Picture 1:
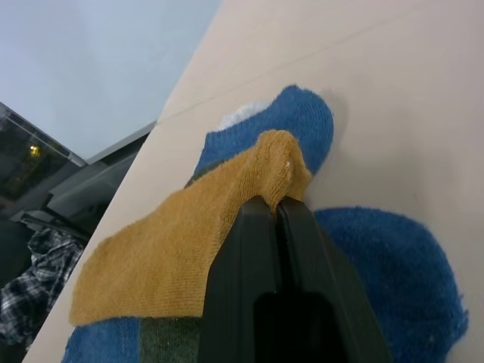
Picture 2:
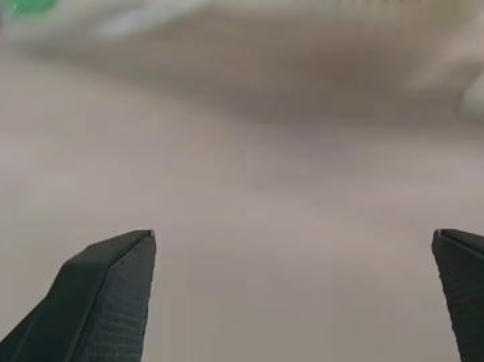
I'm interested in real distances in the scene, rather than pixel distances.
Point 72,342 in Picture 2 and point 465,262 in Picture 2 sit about 6 centimeters from each other.
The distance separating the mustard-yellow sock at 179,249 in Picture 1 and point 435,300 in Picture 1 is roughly 9 centimeters.
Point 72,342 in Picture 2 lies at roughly 6 centimeters from the camera.
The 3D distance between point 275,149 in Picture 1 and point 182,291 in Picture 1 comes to 6 centimeters.
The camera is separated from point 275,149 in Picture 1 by 10 centimeters.
